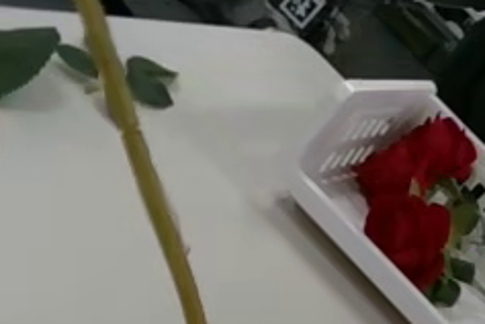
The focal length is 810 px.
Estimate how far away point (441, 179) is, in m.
0.861
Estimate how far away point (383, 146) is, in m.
0.885
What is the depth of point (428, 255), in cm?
73.0
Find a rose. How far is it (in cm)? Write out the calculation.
Pixel: (416, 236)
Edge pixels: (366, 226), (442, 250)
Size in pixels = √((442 − 366)² + (250 − 226)²) = 80 px
True size ≈ 7.3 cm
Distance from the camera = focal length × true size ÷ size in pixels = 810 × 7.3 ÷ 80 = 73.9 cm
